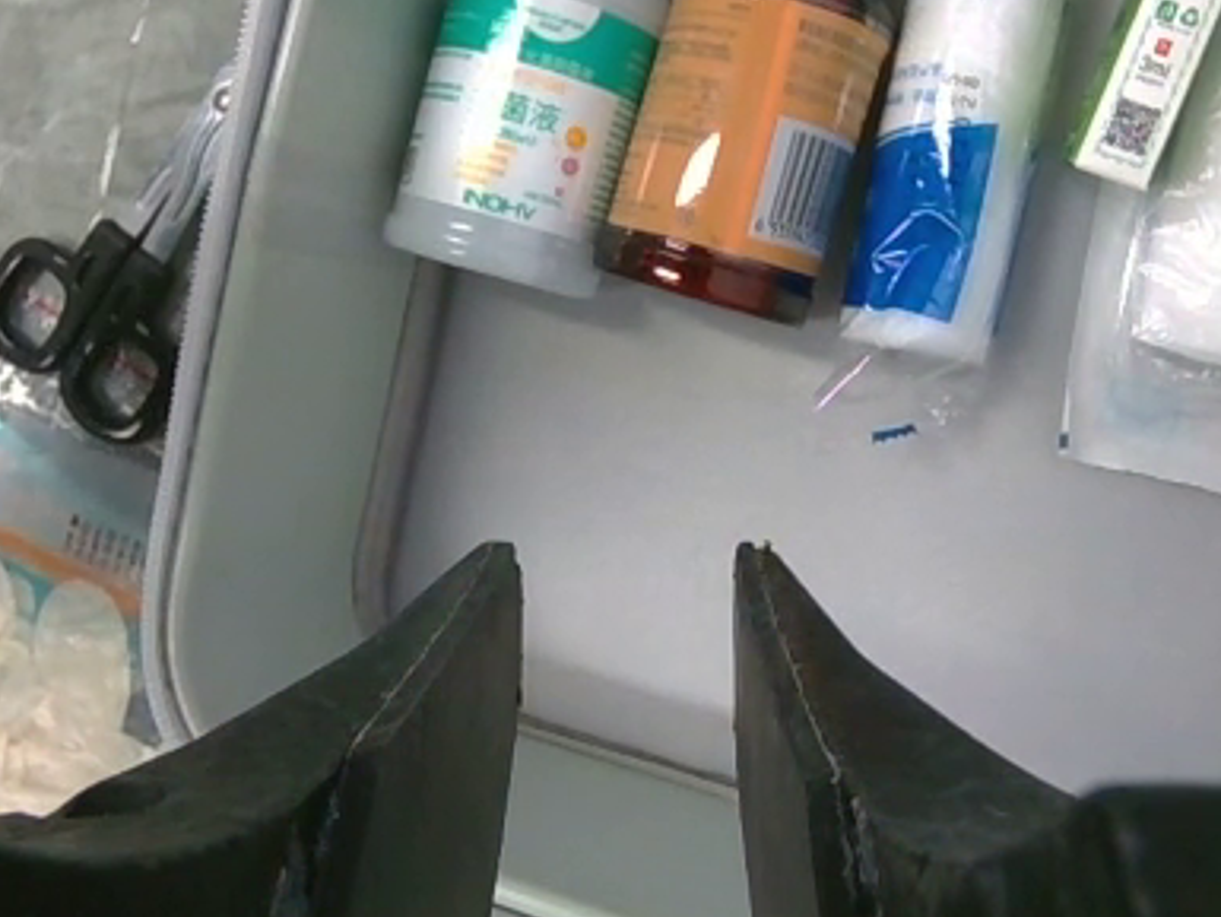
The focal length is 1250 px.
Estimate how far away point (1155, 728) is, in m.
0.25
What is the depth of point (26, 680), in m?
0.32
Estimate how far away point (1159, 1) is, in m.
0.21
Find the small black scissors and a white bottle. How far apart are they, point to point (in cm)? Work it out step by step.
Small black scissors: at (77, 315), depth ~ 31.8 cm
White bottle: at (556, 4), depth ~ 23.8 cm
Difference across the image ~ 14.1 cm
Depth difference = 31.8 - 23.8 = 8.0 cm
Straight-line distance = sqrt(difference across the image**2 + depth difference**2) = sqrt(14.1**2 + 8.0**2) = 16.2 cm
